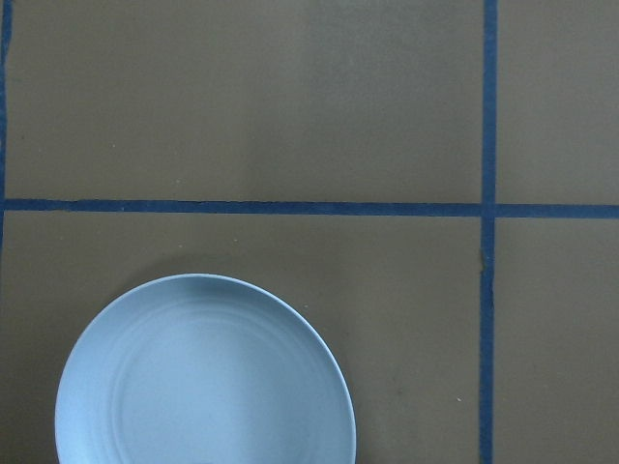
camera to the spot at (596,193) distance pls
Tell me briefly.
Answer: 32.9 cm, roughly.
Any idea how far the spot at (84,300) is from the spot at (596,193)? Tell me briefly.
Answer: That's roughly 41.2 cm.
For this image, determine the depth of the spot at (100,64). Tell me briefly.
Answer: Close to 37.7 cm.
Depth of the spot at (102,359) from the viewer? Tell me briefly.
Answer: About 35.5 cm.
